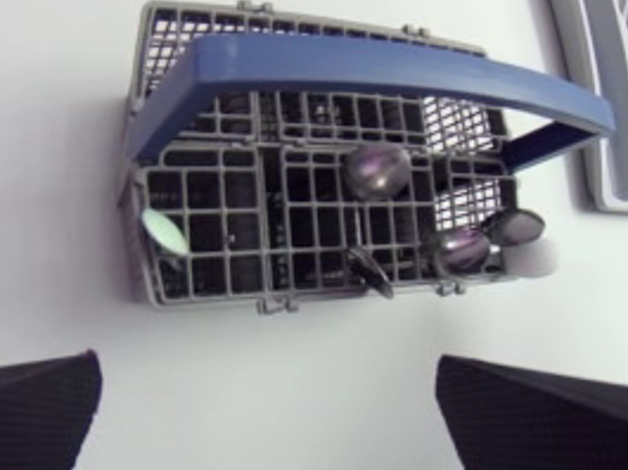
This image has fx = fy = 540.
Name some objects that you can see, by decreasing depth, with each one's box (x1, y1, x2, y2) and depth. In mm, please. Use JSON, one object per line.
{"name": "metal spoon", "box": [481, 209, 545, 247], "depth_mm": 276}
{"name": "metal spoon", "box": [431, 226, 493, 275], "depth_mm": 260}
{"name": "metal spoon", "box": [346, 244, 393, 299], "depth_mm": 259}
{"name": "metal spoon", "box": [344, 142, 412, 202], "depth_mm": 247}

